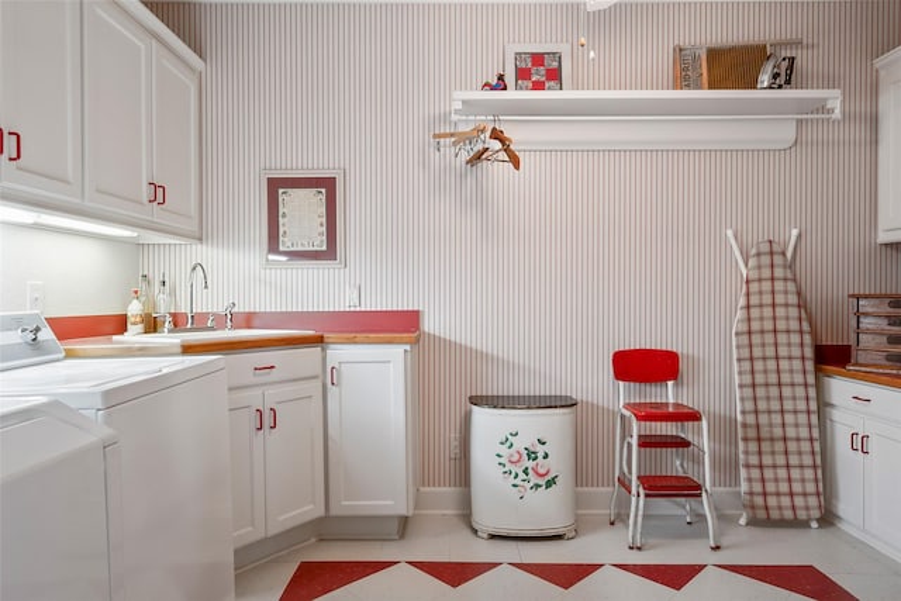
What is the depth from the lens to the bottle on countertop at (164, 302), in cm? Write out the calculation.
Edges: (163, 273), (165, 332)
True size across the line of sight: about 30.2 cm
Size in the image = sqrt((165 - 163)^2 + (332 - 273)^2) = 59 px
Focal length: about 580 px
Distance from the camera = focal length * true size / size in the image = 580 * 30.2 / 59 = 296.9 cm
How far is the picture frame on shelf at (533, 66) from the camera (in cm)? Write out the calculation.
Edges: (503, 65), (571, 65)
True size across the line of sight: about 34.8 cm
Size in the image = 571 - 503 = 68 px
Distance from the camera = focal length * true size / size in the image = 580 * 34.8 / 68 = 296.8 cm
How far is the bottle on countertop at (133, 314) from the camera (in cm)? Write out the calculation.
Edges: (135, 288), (134, 335)
True size across the line of sight: about 22.4 cm
Size in the image = sqrt((135 - 134)^2 + (335 - 288)^2) = 47 px
Distance from the camera = focal length * true size / size in the image = 580 * 22.4 / 47 = 276.4 cm
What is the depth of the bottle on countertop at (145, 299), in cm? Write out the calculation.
Edges: (143, 273), (151, 332)
True size across the line of sight: about 30.4 cm
Size in the image = sqrt((151 - 143)^2 + (332 - 273)^2) = 60 px
Distance from the camera = focal length * true size / size in the image = 580 * 30.4 / 60 = 293.9 cm
